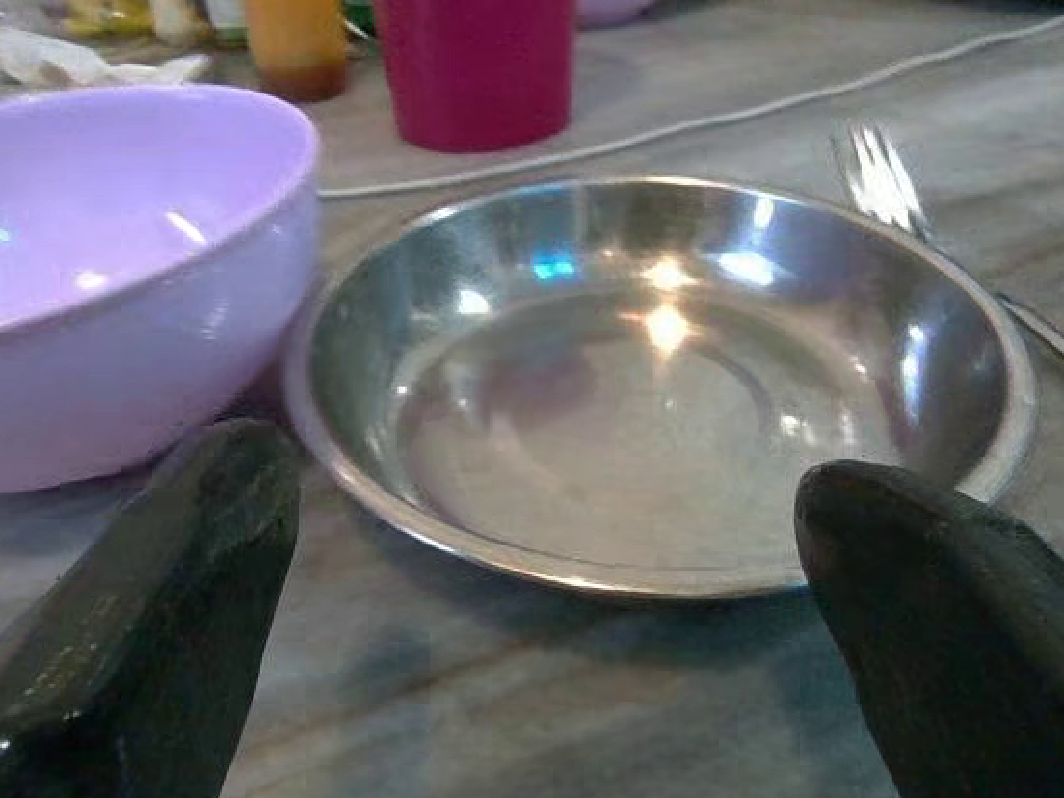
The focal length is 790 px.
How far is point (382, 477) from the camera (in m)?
0.168
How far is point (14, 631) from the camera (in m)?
0.062
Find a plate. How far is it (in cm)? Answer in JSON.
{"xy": [667, 388], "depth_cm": 20.3}
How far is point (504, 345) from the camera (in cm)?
21.7
